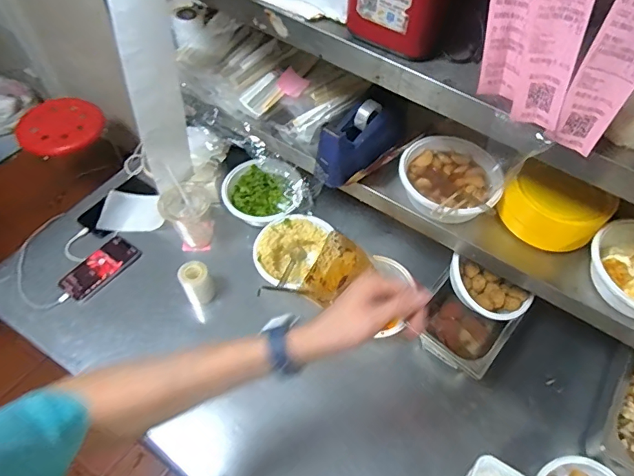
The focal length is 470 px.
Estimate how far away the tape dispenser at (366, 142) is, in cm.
79.3
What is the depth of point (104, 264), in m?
0.915
